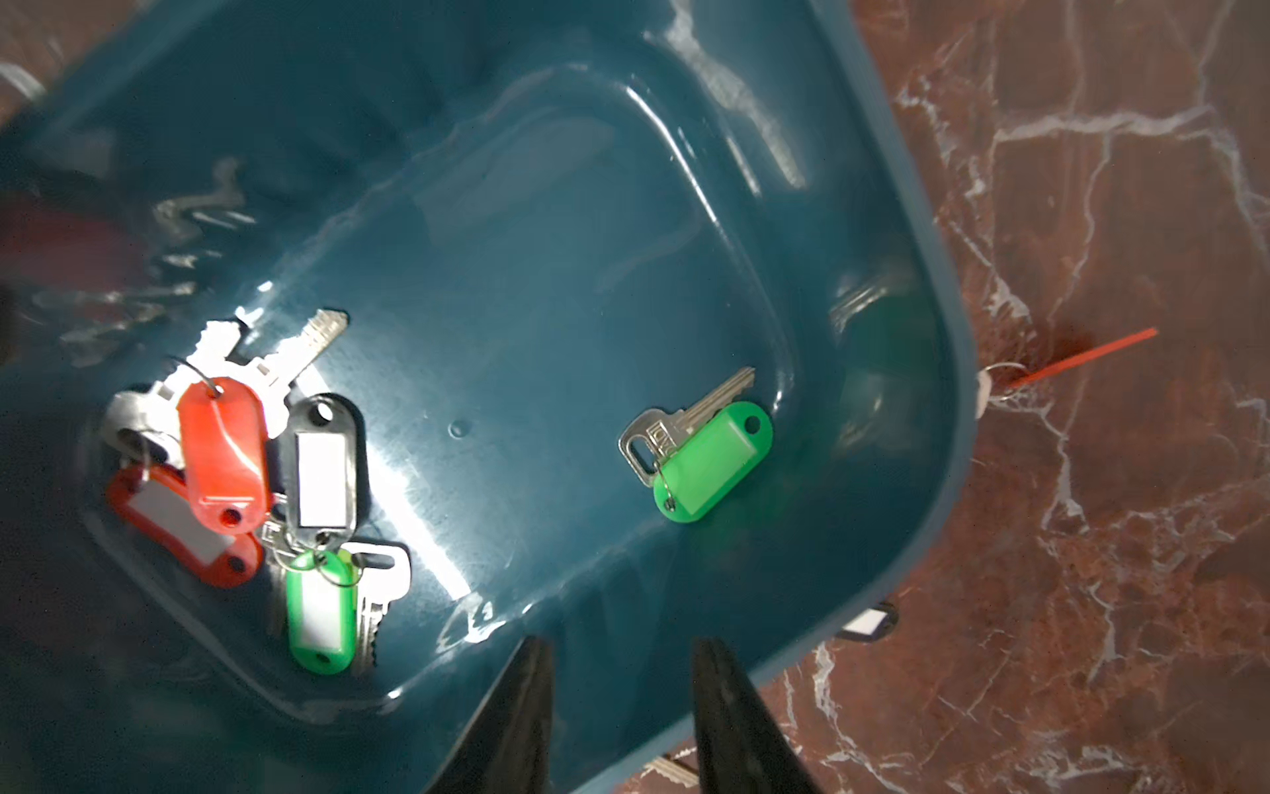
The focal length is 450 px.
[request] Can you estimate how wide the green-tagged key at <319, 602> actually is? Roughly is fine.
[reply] About 2 centimeters across.
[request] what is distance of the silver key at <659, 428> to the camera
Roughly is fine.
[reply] Maybe 16 centimeters.
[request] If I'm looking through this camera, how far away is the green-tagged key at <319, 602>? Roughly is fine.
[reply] Close to 15 centimeters.
